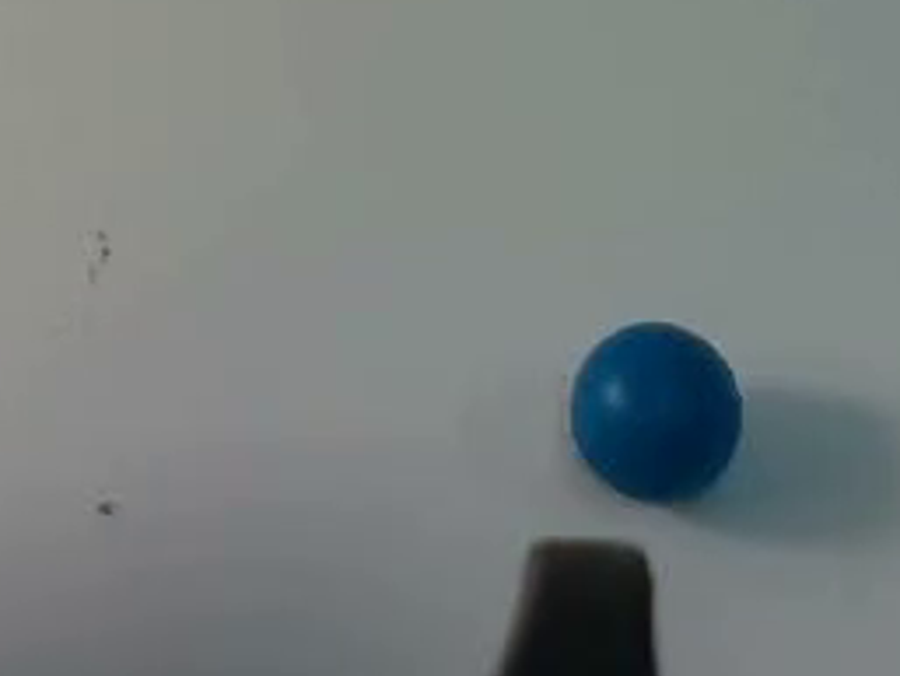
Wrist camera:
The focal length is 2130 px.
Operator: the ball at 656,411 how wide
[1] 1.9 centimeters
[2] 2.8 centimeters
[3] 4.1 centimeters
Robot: 3
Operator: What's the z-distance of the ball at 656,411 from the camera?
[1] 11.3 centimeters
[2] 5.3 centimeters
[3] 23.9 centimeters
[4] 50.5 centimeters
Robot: 4
